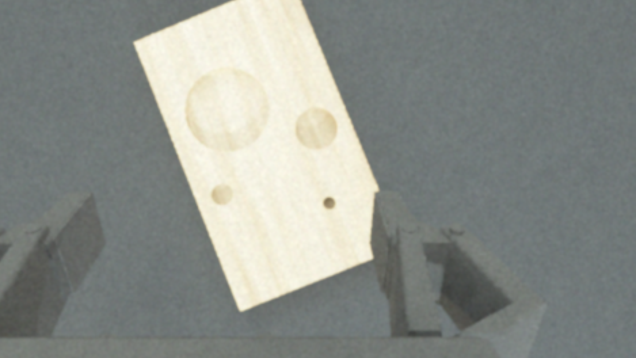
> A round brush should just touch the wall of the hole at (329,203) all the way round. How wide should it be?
7 mm
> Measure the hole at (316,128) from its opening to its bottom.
9 mm
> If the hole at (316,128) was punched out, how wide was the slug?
23 mm
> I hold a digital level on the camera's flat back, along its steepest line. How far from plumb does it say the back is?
87 degrees
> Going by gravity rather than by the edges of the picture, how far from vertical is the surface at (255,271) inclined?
90 degrees
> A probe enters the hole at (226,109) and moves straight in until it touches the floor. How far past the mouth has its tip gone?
7 mm
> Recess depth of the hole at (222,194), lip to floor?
5 mm
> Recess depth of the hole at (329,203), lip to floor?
11 mm
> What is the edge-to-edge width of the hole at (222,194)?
12 mm
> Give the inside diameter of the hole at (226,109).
46 mm
